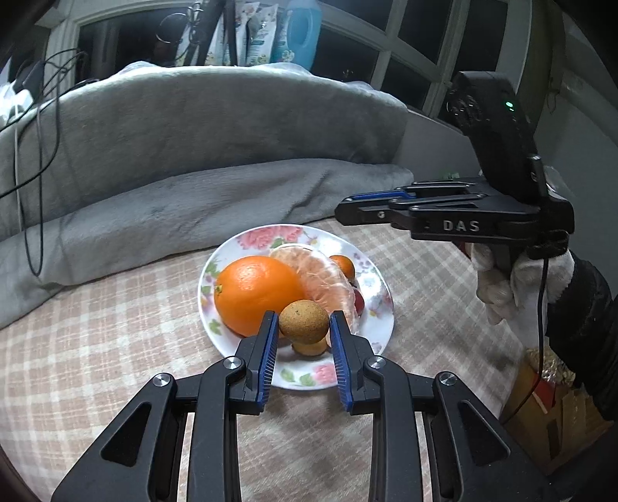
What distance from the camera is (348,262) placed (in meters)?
0.23

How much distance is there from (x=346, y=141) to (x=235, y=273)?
0.960 feet

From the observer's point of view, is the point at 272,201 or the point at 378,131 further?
the point at 378,131

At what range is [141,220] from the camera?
0.20m

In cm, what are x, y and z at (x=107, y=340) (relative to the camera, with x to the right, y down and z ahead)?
(-18.3, 7.8, 15.4)

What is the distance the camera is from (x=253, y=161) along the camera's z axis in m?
0.29

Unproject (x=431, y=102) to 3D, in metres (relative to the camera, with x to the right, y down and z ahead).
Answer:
(1.023, -1.249, 1.419)

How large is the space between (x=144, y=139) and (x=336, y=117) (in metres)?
0.26

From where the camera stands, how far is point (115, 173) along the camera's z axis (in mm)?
186

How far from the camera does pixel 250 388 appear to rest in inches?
2.77

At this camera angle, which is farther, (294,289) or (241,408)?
(294,289)

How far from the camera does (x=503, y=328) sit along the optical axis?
255 millimetres

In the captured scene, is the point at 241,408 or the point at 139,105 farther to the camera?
the point at 139,105

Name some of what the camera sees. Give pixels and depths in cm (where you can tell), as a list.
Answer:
- checked cloth (96, 347)
- small brown round fruit (303, 322): 11.6 cm
- rolled grey blanket (201, 128): 21.8 cm
- flowered plate (270, 236): 25.9 cm
- small tangerine (344, 266)
- cardboard box (556, 416)

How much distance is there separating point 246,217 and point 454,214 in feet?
0.75

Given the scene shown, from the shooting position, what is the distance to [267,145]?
28.1 centimetres

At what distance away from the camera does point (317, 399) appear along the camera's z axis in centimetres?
16.9

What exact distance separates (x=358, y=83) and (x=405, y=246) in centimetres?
33.5
